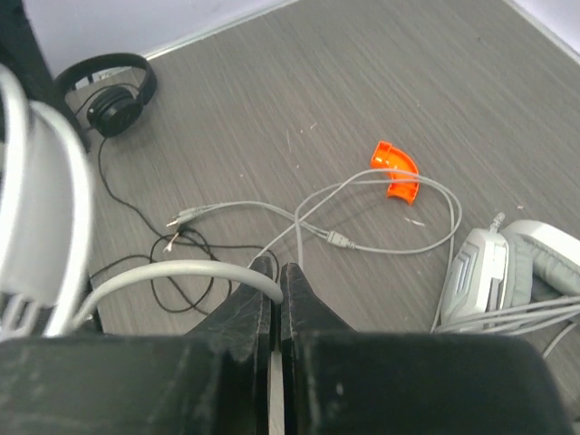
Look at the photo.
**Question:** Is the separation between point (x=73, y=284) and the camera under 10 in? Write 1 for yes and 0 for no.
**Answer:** 1

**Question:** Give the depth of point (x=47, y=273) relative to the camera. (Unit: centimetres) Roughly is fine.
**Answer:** 14

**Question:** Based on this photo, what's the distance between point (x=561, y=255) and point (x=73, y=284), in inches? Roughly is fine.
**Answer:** 15

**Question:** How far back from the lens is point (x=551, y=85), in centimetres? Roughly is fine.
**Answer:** 53

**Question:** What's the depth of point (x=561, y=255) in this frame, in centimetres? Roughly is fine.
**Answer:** 34

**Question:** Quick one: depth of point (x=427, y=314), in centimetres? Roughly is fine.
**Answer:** 41

